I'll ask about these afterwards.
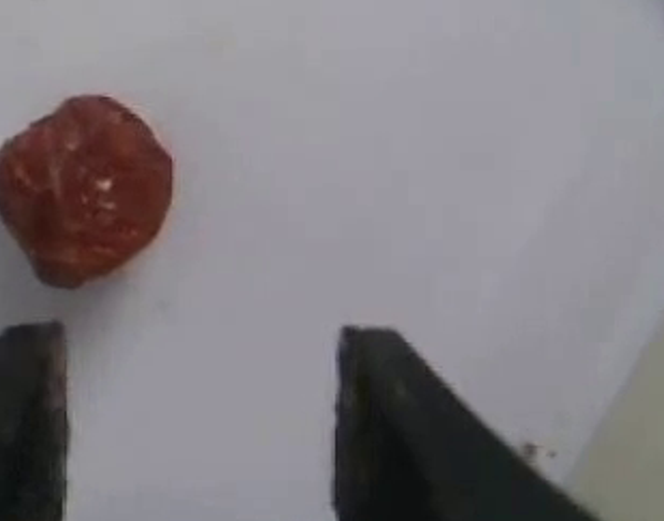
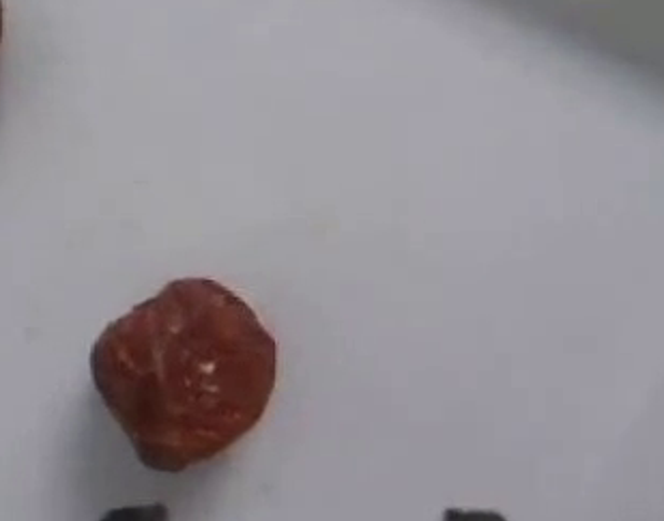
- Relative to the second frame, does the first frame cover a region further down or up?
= down
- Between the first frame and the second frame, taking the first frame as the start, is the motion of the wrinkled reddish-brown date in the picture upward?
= no
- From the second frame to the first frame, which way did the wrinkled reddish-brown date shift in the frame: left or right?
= left
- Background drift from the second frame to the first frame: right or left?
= left
